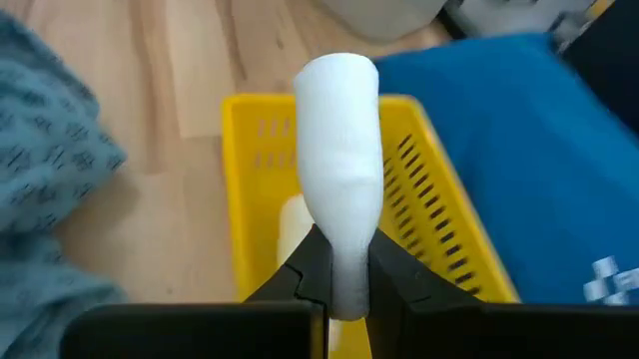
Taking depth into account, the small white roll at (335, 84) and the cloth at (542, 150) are 145 mm apart.
